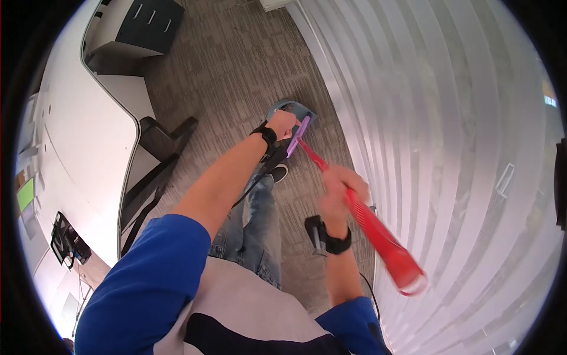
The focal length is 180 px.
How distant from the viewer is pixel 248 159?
29.2 cm

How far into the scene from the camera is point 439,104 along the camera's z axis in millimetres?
359

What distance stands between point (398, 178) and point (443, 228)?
34.5 centimetres

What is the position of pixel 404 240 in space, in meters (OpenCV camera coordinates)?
(0.633, 0.315, 0.851)

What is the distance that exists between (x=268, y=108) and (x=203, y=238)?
1014mm

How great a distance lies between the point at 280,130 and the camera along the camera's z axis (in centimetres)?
38.9

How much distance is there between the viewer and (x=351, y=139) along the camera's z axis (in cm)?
112.7

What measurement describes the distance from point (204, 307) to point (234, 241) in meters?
0.380

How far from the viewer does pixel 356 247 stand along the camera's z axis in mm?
1552

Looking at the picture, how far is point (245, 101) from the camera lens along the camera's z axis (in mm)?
1015

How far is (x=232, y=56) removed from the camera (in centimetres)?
88.2

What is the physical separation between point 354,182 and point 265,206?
2.071 ft

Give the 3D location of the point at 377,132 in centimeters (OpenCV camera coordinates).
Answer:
(44.0, -27.1, 84.7)

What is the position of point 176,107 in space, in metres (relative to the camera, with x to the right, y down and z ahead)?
(-0.774, -0.516, 0.955)

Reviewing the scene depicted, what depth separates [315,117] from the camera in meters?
1.081

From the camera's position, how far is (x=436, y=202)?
519 mm
